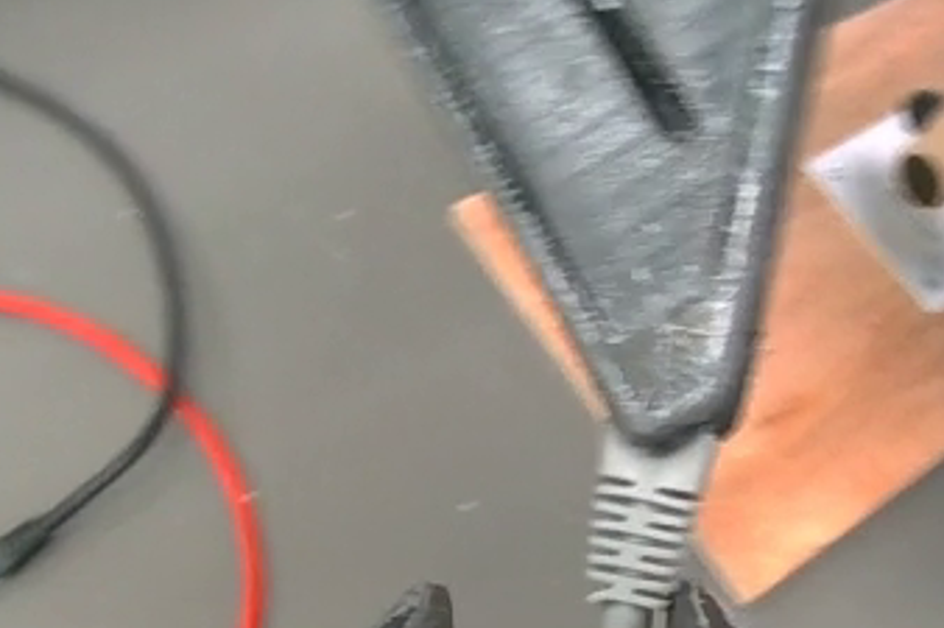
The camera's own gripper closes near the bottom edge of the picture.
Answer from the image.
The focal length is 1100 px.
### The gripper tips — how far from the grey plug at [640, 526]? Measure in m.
0.019 meters

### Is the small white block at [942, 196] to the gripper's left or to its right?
right

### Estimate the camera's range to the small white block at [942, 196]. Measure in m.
0.495 meters

